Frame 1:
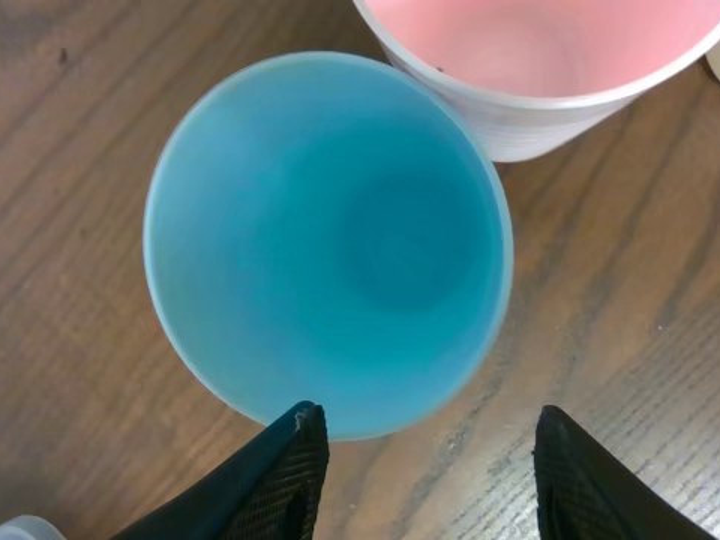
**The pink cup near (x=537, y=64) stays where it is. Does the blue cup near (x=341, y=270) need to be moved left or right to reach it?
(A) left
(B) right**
(B) right

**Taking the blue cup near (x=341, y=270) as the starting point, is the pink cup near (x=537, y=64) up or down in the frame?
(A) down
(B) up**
(B) up

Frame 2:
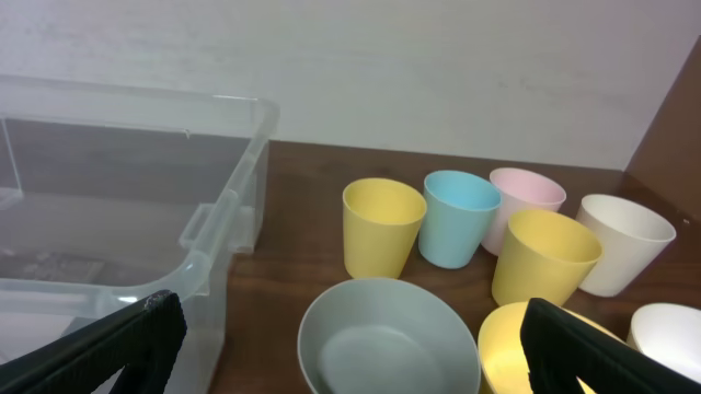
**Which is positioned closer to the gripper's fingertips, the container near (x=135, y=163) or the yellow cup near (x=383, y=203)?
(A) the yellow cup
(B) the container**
(A) the yellow cup

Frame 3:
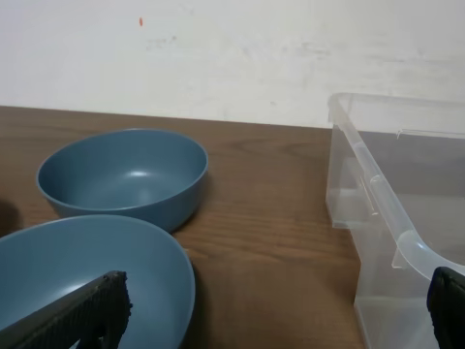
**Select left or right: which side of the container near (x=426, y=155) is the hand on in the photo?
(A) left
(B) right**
(A) left

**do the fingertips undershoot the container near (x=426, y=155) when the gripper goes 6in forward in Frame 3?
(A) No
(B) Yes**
(B) Yes

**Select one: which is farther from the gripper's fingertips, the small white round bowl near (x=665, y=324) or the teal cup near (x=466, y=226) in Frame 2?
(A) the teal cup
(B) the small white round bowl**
(B) the small white round bowl

